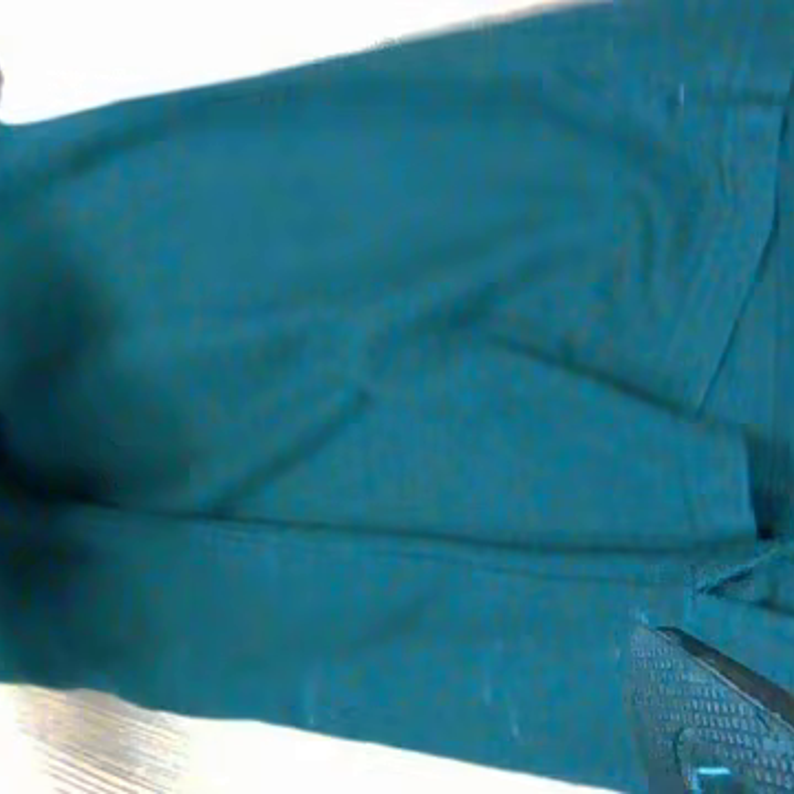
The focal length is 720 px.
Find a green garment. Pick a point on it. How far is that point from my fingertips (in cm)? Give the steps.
Where the fingertips would meet: pixel (322, 657), depth ≈ 9.5 cm
Green garment: pixel (294, 389), depth ≈ 32.6 cm
Ahead = object depth - fingertip depth = 32.6 - 9.5 = 23.1 cm
Right of the fingertips ≈ -1.3 cm
Down from the fingertips ≈ -3.7 cm
Total distance = √(ahead² + right² + down²) = √(23.1² + (-1.3)² + (-3.7)²) = 23.4 cm
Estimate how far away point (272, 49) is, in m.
0.332
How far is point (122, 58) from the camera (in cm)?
36.4
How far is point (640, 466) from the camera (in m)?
0.272
